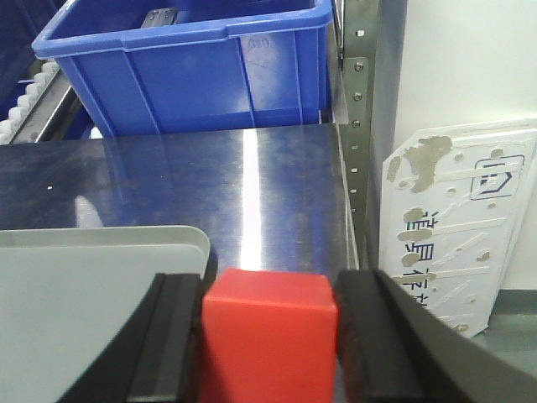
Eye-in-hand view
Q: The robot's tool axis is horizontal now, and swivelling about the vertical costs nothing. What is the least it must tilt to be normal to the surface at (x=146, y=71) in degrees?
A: 6
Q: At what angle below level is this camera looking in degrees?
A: 41
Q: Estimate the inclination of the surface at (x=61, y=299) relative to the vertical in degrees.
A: 89
